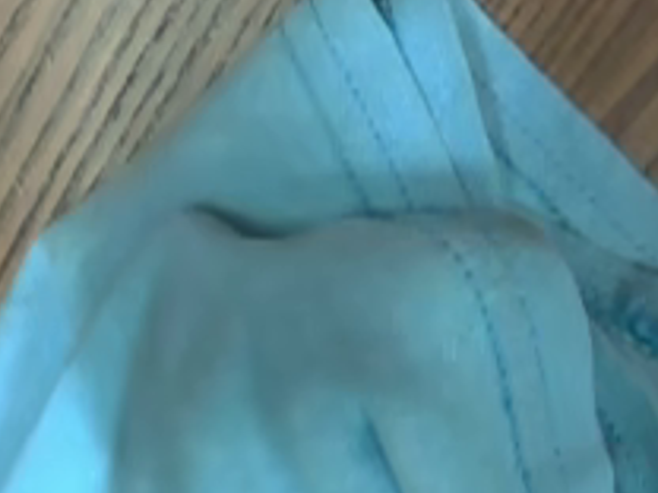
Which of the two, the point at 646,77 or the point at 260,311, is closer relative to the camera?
the point at 260,311

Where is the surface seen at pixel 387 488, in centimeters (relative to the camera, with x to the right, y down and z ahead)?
(0.9, 4.0, 17.2)

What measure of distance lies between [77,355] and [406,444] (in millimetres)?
63

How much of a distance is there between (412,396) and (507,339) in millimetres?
17

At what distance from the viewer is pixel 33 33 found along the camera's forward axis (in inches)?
7.80

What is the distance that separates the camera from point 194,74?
19.9cm

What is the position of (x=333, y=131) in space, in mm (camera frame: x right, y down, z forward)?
(0, -19, 174)

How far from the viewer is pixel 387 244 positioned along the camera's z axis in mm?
162

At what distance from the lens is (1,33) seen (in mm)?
198

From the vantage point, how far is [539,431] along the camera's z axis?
17.1 centimetres

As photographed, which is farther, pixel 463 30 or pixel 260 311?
pixel 463 30

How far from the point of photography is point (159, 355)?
173 mm

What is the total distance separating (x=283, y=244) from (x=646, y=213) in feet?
0.232

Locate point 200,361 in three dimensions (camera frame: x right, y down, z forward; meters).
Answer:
(-0.021, 0.019, 0.169)

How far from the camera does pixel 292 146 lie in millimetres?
176

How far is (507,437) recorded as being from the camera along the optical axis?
16.9 cm

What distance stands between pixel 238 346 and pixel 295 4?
0.059 m

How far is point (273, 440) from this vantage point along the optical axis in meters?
0.167

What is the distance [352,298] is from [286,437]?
2.6cm

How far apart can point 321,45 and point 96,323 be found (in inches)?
2.52
